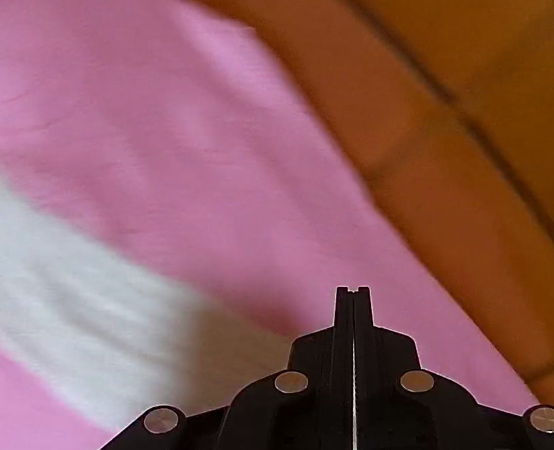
> how far is the pink sheet @ (x=50, y=86) from the spot at (x=207, y=370) in real life
[cm]
about 22.8 cm
> Who's closer to the camera, the spot at (x=313, y=398) or the pink sheet @ (x=50, y=86)?
the spot at (x=313, y=398)
> How far off is the spot at (x=207, y=370) from whoever took this picture (cm)?
about 24.6 cm
> How far from the camera would you say the spot at (x=91, y=389) is (cm)?
about 19.7 cm
